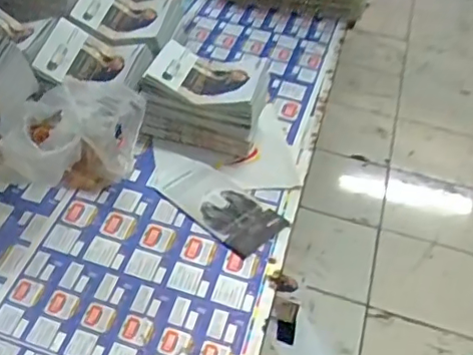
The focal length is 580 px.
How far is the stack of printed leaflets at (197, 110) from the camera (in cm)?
92.6
